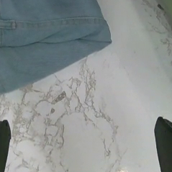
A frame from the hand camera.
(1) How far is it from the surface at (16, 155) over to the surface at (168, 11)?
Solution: 34.1 centimeters
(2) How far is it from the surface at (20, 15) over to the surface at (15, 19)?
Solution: 1.1 centimeters
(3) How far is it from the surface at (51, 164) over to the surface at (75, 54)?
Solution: 16.4 centimeters
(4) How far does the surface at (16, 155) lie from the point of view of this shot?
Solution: 37.6 centimeters
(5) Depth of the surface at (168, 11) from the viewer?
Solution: 48.7 centimeters
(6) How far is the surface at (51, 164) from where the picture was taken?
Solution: 37.8 centimeters
